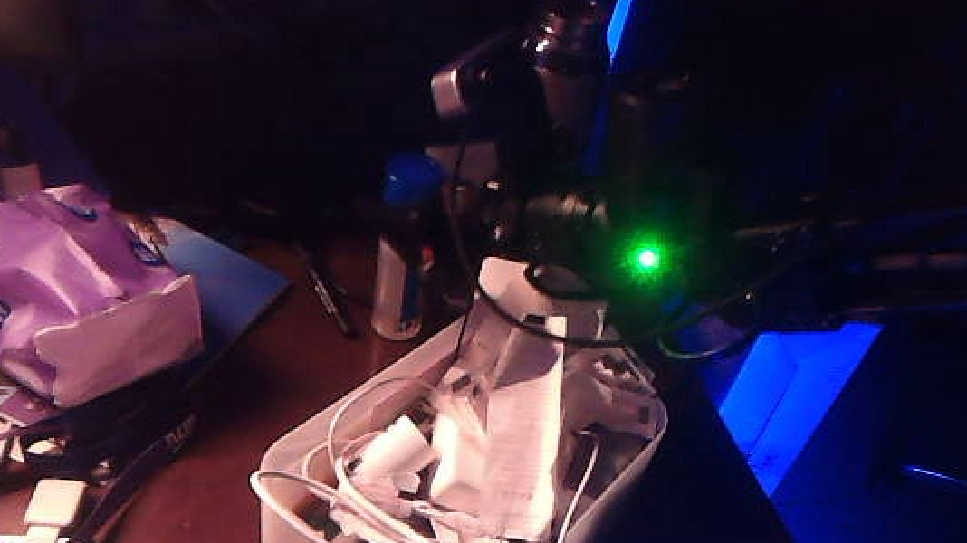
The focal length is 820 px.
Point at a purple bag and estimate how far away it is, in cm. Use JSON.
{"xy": [71, 304], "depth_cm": 47.6}
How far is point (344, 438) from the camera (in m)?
0.468
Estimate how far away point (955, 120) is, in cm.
164.1
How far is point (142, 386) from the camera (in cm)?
53.0
